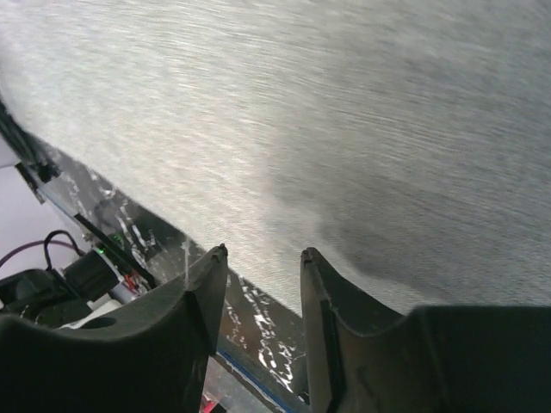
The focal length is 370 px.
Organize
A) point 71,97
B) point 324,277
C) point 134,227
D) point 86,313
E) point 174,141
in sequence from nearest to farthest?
point 324,277 → point 174,141 → point 71,97 → point 134,227 → point 86,313

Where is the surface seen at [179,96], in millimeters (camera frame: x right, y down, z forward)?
(-42, -48, 165)

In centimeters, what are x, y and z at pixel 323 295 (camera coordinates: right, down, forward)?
(1.2, 2.2, 9.2)

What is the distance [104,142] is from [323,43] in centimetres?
21.9

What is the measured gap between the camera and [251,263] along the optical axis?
21.7 centimetres

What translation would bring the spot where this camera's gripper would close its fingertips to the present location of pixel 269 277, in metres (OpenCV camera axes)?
(0.002, 0.021, 0.063)

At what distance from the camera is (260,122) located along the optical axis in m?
0.138

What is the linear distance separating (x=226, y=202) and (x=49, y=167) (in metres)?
0.407

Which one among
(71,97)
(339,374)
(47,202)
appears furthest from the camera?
(47,202)

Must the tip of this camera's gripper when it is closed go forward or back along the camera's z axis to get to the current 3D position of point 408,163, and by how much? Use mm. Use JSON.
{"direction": "back", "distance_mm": 45}

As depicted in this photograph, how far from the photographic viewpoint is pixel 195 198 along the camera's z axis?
0.217m

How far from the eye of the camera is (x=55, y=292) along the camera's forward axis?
1.526ft

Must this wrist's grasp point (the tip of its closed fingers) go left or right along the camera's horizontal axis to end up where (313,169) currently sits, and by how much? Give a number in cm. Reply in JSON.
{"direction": "right", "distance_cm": 1.9}

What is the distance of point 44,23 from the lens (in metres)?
0.220

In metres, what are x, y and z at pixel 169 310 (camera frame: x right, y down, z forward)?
(-0.024, 0.023, 0.083)

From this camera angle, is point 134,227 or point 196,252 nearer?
point 196,252

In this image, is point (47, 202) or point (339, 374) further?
point (47, 202)

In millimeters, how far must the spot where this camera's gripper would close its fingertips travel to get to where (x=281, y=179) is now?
31

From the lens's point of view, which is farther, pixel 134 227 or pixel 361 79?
pixel 134 227

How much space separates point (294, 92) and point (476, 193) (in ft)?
0.198

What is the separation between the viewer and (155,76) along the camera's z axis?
0.554 feet

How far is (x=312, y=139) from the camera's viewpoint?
0.125 m

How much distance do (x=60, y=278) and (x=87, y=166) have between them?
0.706 feet

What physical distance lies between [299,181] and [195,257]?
0.173 meters

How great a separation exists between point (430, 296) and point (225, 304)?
0.212m

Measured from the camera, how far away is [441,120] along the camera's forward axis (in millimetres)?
90

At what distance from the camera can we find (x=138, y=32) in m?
0.157
